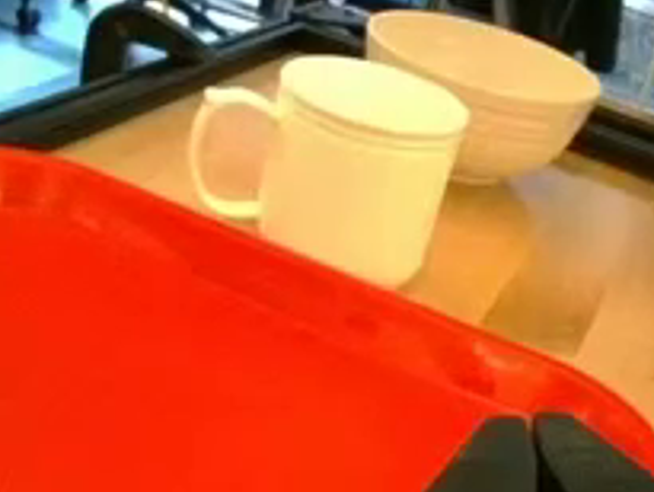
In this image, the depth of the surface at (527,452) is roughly 0.09 m.
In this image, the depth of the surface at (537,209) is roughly 0.65 m.
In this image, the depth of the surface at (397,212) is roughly 0.47 m.
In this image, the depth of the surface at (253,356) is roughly 0.42 m.
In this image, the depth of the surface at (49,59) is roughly 3.17 m.
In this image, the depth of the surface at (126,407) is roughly 0.38 m.
